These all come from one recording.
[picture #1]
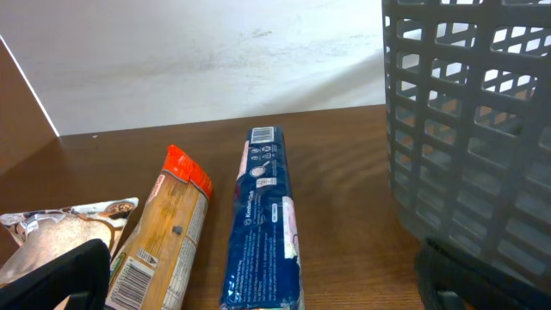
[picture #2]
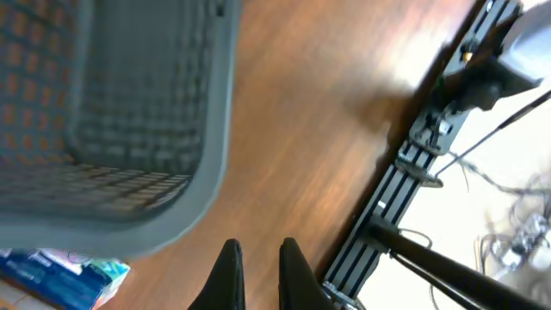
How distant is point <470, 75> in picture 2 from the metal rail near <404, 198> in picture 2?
~19.5 centimetres.
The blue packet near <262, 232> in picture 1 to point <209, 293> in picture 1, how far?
~9.5 centimetres.
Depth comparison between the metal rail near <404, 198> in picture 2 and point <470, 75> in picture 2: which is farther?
The metal rail near <404, 198> in picture 2.
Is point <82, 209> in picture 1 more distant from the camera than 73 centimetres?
No.
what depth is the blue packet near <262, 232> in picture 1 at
~23.2 centimetres.
